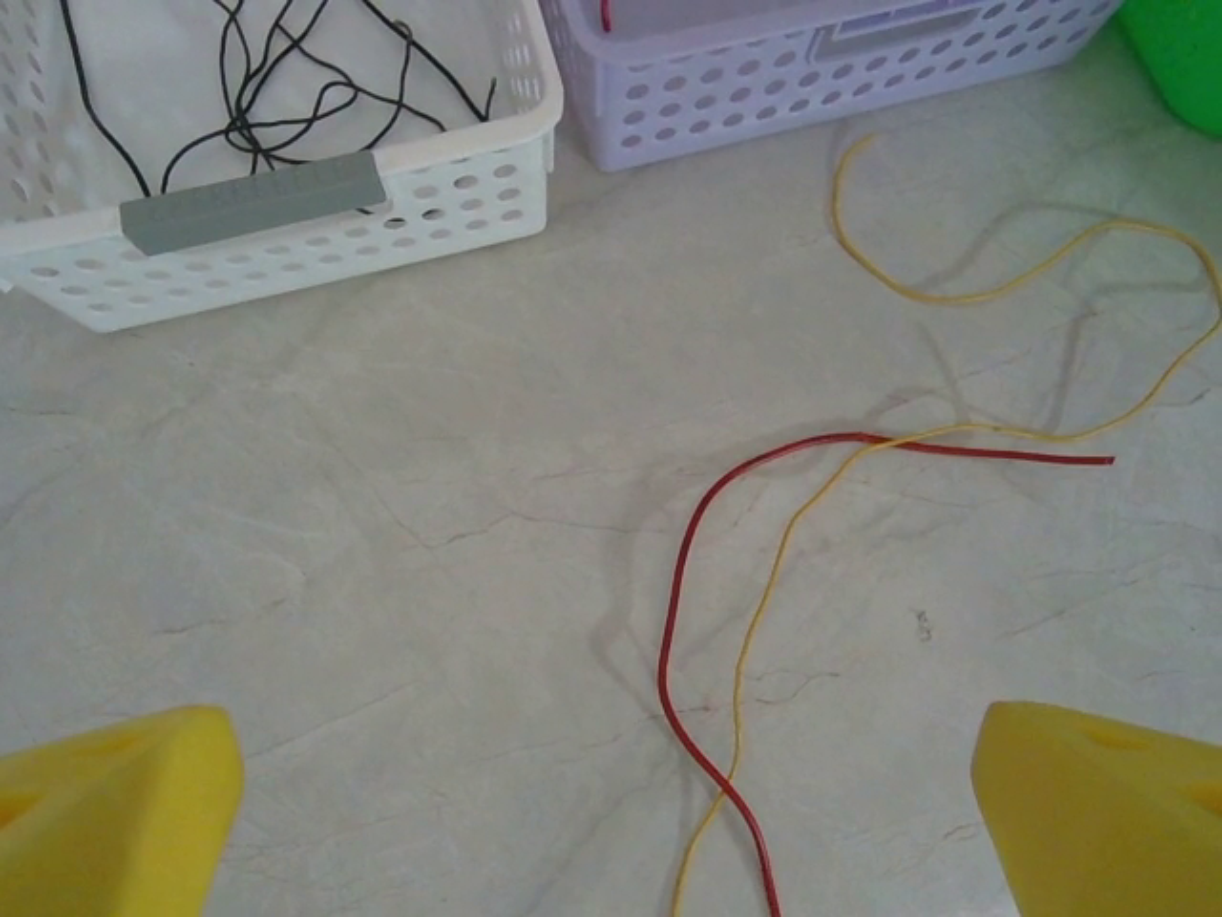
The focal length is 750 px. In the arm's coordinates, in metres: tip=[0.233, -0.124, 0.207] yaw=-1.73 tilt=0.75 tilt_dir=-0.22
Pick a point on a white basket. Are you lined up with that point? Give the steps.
White basket: at (468, 186)
Where the gripper would land, going straight down: (578, 709)
Gap right in the picture: about -0.040 m
Gap up in the picture: about 0.181 m
Picture right, in the arm's axes = (cos(yaw), sin(yaw)) = (cos(-1.73), sin(-1.73)) = (-0.159, -0.987)
Picture up, in the arm's axes = (-sin(yaw), cos(yaw)) = (0.987, -0.159)
Move = gap right * picture right + gap up * picture up = -0.040 * (-0.159, -0.987) + 0.181 * (0.987, -0.159) = (0.185, 0.011) m
New position = tip + move = (0.233, -0.124) + (0.185, 0.011) = (0.418, -0.113) m
Distance to move = sqrt(0.185^2 + 0.011^2) = 0.185 m
Lined up (within 0.02 m)? 0.185 >= 0.02, so no
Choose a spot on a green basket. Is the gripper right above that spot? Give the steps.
Green basket: at (1177, 33)
Where the gripper would land, going straight down: (578, 709)
Gap right in the picture: about 0.260 m
Gap up in the picture: about 0.277 m
Picture right, in the arm's axes = (cos(yaw), sin(yaw)) = (cos(-1.73), sin(-1.73)) = (-0.159, -0.987)
Picture up, in the arm's axes = (-sin(yaw), cos(yaw)) = (0.987, -0.159)
Move = gap right * picture right + gap up * picture up = 0.260 * (-0.159, -0.987) + 0.277 * (0.987, -0.159) = (0.232, -0.301) m
New position = tip + move = (0.233, -0.124) + (0.232, -0.301) = (0.465, -0.425) m
Distance to move = sqrt(0.232^2 + (-0.301)^2) = 0.380 m
Lined up (within 0.02 m)? 0.380 >= 0.02, so no
